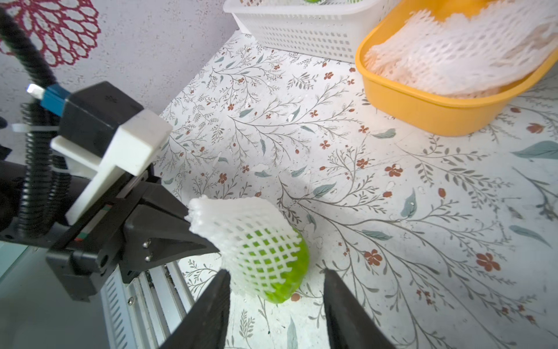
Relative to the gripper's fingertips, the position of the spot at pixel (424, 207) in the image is higher.
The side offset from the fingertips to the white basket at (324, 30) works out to 70 millimeters to the right.
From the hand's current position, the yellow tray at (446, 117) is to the right.
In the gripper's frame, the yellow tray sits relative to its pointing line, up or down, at 46 millimeters up.
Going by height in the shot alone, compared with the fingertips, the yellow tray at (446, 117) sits higher.
